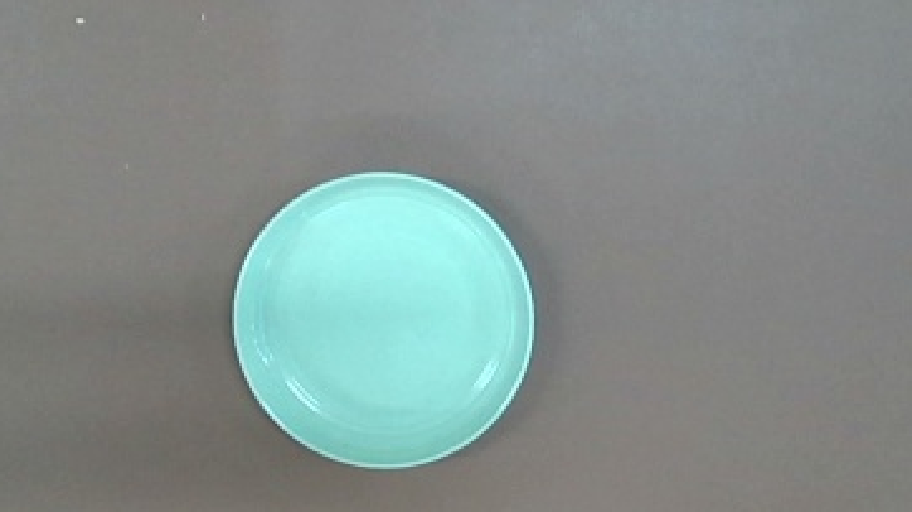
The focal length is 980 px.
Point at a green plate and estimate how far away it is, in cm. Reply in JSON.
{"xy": [384, 296], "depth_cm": 66.1}
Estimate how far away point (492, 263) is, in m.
0.65
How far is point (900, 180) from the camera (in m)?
0.64
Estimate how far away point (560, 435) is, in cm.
68.0
